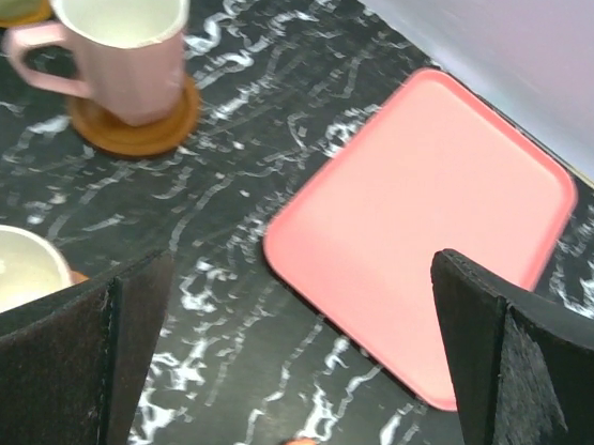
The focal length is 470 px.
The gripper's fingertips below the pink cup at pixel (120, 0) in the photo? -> Yes
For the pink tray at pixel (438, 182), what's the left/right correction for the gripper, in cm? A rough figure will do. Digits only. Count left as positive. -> -13
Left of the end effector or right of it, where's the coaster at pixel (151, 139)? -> left
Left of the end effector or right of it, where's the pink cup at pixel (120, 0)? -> left
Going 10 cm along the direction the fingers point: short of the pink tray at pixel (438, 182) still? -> Yes
